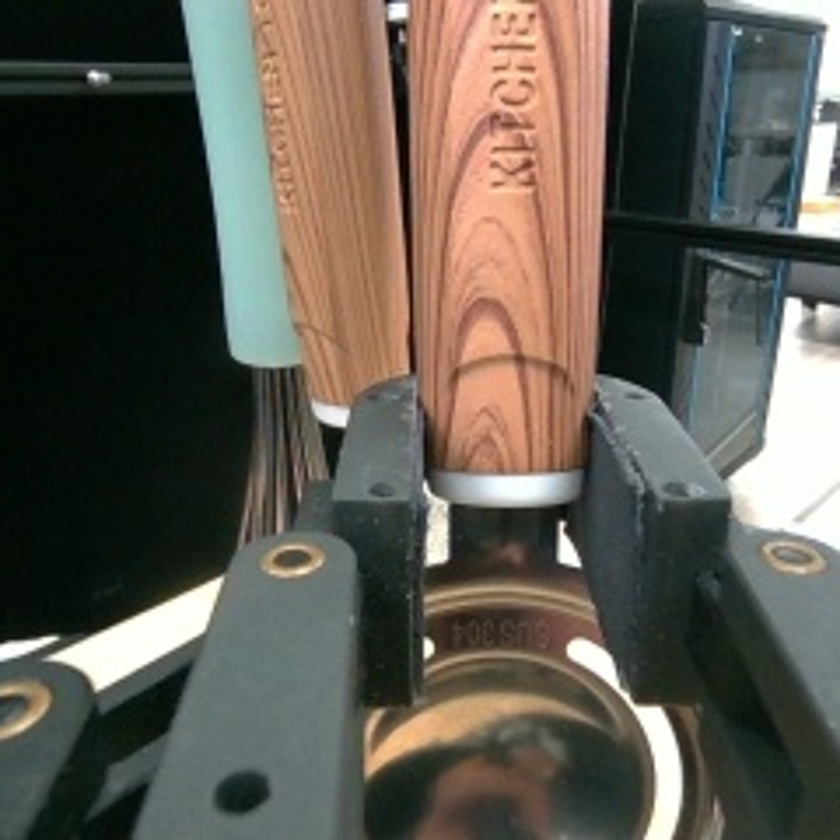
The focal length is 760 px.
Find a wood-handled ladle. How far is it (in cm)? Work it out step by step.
Position in the image: (509, 229)
Opposite edges: (414, 255), (600, 255)
Size in pixels = 600 - 414 = 186 px
True size ≈ 2.3 cm
Depth = focal length * true size / size in pixels = 760 * 2.3 / 186 = 9.4 cm
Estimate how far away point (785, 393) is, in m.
2.73
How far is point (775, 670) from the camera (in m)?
0.06
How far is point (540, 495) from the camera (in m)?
0.10
